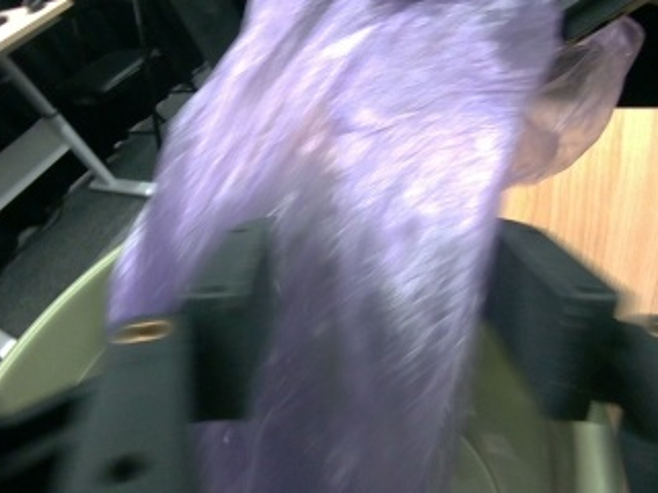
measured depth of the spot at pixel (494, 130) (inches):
4.0
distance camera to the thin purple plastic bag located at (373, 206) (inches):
3.9
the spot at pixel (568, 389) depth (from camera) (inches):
2.9
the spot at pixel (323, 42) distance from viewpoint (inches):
5.1
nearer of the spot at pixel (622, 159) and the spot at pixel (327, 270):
spot at pixel (327, 270)
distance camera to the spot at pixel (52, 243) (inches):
73.8
